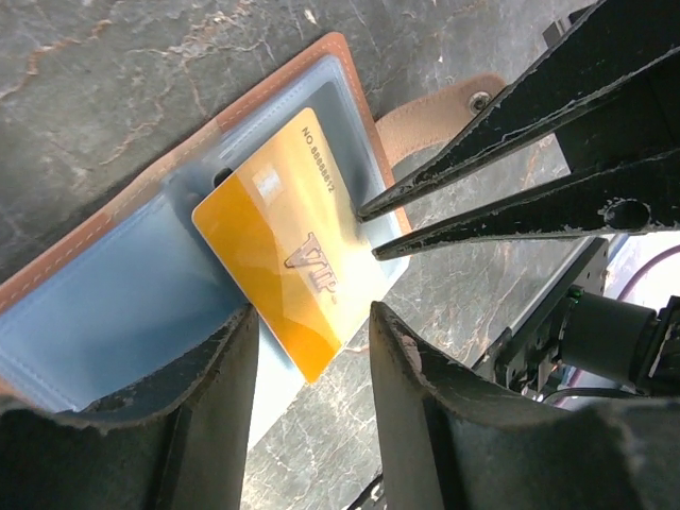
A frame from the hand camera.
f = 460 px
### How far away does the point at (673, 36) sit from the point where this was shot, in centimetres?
10 centimetres

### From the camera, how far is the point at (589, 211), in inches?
5 inches

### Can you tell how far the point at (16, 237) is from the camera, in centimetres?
11 centimetres

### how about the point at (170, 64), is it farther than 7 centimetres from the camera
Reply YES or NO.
YES

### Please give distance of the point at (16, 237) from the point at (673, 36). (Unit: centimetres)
15 centimetres

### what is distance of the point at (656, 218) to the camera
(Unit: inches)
4 inches

